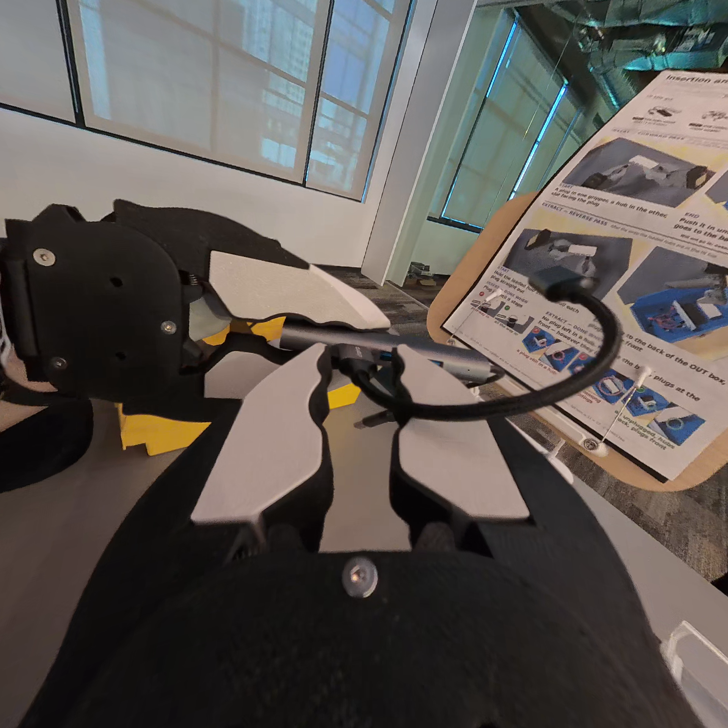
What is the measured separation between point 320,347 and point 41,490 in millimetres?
316

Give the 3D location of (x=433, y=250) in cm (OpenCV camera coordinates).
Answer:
(99.3, -162.9, 438.2)

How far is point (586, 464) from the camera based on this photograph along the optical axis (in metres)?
1.769

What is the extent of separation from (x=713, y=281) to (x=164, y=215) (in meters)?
0.438

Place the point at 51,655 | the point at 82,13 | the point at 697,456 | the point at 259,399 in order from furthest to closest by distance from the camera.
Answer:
the point at 82,13, the point at 697,456, the point at 51,655, the point at 259,399

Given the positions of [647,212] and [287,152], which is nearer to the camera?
[647,212]

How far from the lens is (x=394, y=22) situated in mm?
2573

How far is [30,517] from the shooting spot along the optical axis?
244mm

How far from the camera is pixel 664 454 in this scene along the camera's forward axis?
0.283 m

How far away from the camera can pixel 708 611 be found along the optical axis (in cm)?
35.1

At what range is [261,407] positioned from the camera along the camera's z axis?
0.092 metres

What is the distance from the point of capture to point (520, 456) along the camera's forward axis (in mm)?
76

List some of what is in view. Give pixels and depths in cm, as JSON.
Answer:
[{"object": "grey table", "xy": [59, 551], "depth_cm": 23.2}, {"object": "dark USB plug", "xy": [352, 354], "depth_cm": 14.2}, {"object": "wooden board", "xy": [472, 278], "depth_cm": 43.4}, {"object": "yellow block", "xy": [157, 433], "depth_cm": 29.7}]

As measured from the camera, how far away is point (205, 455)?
0.251 ft

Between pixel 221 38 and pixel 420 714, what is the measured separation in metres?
3.120

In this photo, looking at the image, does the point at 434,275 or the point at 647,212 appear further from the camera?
the point at 434,275

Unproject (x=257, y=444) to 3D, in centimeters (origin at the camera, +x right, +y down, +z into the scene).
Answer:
(-2.8, 2.1, 8.0)

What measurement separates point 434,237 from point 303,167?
84.24 inches
